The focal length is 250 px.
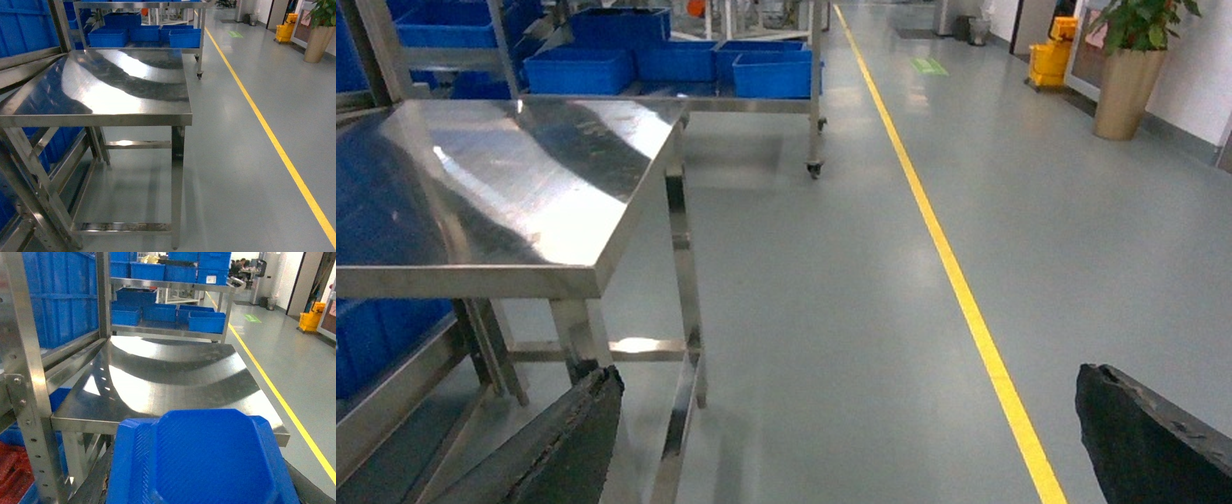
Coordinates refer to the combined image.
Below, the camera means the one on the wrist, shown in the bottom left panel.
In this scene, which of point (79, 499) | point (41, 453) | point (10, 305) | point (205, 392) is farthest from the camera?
point (205, 392)

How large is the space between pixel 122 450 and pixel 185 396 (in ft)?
1.998

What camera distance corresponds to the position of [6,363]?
1.457ft

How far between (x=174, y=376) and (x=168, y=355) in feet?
0.608

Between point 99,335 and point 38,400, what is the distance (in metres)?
0.643

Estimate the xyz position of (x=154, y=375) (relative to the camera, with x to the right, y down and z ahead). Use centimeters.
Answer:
(-4.3, -0.8, 78.6)

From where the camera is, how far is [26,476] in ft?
2.832

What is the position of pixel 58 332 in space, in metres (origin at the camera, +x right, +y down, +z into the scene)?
(-0.357, -0.149, 0.804)

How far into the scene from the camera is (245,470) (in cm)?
6.4

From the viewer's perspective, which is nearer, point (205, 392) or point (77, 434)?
point (77, 434)

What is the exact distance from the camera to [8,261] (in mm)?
380

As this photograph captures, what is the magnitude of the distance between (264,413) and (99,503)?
0.619 meters

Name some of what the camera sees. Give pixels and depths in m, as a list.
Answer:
- table (170,381): 0.751 m

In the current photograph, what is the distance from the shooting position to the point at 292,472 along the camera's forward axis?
0.077m

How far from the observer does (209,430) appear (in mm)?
70

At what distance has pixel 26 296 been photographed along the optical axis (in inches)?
16.83

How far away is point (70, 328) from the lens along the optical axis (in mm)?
878

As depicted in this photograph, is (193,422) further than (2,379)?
No
